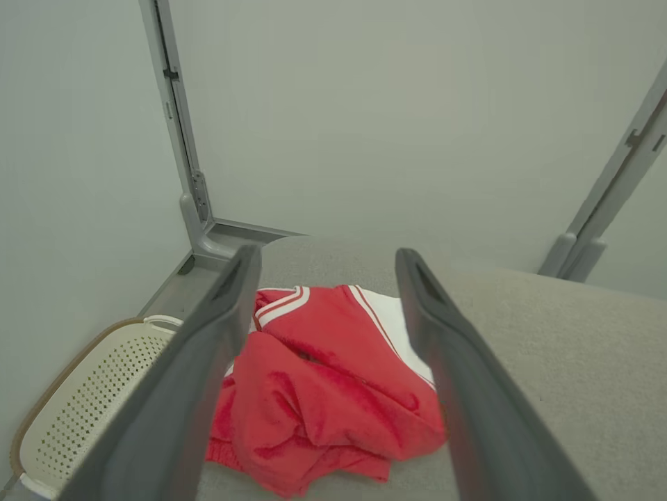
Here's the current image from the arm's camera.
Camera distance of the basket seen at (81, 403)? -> 536 millimeters
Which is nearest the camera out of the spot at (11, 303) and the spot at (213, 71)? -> The spot at (11, 303)
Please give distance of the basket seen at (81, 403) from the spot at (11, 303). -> 205 millimeters
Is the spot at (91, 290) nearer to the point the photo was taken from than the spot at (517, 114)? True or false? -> True
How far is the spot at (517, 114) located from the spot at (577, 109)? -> 107 millimeters
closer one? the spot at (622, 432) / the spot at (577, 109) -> The spot at (622, 432)
